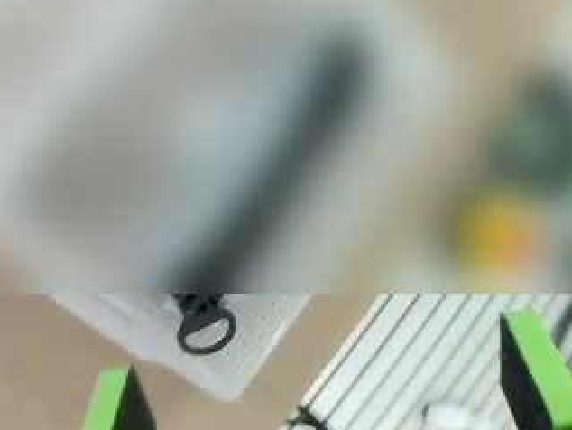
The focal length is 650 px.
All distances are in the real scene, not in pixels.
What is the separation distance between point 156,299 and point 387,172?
19.2 cm

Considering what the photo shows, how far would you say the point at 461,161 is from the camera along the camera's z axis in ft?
1.857

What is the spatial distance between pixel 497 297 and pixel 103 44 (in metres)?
0.572

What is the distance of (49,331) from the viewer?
17.91 inches

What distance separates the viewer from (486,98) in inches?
22.34

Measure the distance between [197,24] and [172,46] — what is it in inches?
0.99

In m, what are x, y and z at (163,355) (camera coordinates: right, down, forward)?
(-0.079, 0.091, 0.413)

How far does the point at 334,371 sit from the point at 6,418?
0.361 metres

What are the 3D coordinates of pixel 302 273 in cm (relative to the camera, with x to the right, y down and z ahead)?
(1.1, 4.2, 46.4)

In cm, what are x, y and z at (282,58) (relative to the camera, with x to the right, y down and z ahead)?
(-0.3, -11.8, 48.9)

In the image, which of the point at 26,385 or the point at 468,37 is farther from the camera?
the point at 468,37

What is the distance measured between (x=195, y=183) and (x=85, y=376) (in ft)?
0.551

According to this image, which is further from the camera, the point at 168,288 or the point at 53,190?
the point at 168,288

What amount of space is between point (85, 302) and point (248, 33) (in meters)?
0.230

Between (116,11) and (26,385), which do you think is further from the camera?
(26,385)

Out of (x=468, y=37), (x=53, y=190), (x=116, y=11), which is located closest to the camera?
(x=116, y=11)

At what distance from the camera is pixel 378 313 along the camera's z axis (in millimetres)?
709

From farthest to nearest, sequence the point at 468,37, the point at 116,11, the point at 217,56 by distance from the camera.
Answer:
the point at 468,37, the point at 217,56, the point at 116,11

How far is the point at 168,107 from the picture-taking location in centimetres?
46.5

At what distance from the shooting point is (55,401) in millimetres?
461

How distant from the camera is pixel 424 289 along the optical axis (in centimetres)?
72.1

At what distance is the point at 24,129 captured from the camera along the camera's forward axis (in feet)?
1.197

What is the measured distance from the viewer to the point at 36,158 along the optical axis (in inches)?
17.09
